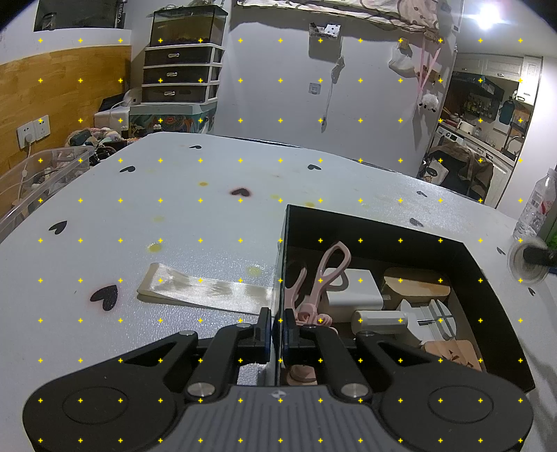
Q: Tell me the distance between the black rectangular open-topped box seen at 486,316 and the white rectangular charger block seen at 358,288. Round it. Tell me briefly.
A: Estimated: 5 in.
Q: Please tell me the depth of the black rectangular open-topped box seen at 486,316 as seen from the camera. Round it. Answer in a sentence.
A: It's 7 in away.
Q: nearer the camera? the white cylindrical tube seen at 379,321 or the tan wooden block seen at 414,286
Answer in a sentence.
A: The white cylindrical tube is in front.
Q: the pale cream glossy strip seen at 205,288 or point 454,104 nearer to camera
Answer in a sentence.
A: That's the pale cream glossy strip seen at 205,288.
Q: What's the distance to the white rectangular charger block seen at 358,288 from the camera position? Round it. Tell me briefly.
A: 8 in or so.
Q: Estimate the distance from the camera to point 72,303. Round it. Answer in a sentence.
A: It's about 7 in away.
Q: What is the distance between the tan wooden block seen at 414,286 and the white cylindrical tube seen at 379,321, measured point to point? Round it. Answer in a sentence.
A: They're about 3 in apart.
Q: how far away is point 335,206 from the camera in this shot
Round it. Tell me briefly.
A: 15 in or so.
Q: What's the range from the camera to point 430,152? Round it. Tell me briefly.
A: Estimated at 44 in.
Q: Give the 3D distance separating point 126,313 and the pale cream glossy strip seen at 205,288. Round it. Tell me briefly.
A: ~3 in
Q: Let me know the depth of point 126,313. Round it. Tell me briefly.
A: Looks like 7 in.
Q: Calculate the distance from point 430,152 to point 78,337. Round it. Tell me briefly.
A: Around 59 in.
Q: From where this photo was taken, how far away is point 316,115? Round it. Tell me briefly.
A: Close to 45 in.
